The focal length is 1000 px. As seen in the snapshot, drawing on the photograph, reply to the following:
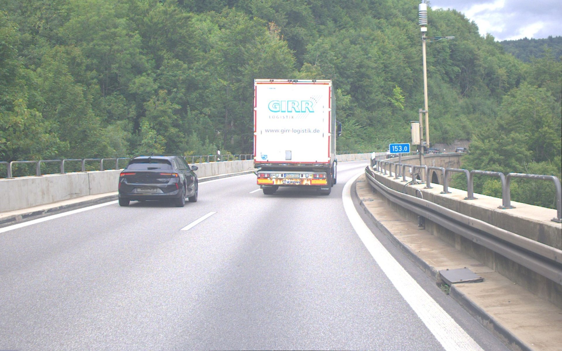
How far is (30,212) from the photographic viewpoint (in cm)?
2150

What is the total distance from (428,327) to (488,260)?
368cm

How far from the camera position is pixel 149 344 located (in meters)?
7.96

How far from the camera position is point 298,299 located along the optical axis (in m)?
10.5

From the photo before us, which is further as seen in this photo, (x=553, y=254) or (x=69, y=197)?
(x=69, y=197)

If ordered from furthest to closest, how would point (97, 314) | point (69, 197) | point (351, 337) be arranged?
1. point (69, 197)
2. point (97, 314)
3. point (351, 337)

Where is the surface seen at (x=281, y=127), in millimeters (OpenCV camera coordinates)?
(86, -1411, 32308)

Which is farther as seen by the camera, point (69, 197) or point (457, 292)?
point (69, 197)

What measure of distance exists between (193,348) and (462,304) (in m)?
3.36

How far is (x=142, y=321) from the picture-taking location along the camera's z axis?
362 inches

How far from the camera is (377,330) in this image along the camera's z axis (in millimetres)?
8679

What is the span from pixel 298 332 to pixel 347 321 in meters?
0.78

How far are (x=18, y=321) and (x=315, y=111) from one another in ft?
77.6

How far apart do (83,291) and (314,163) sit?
71.1 feet

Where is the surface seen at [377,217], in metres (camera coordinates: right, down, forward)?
(2.27, 1.05, 23.12)

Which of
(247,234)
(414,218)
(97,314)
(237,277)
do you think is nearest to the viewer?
(97,314)

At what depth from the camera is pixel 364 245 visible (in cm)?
1658

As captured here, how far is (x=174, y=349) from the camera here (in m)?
7.75

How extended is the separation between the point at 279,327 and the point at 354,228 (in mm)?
11414

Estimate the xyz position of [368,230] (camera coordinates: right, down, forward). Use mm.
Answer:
(1716, 1133, 19334)

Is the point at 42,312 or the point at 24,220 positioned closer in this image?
the point at 42,312

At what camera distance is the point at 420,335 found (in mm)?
8407

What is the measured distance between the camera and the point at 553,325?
8.07 meters
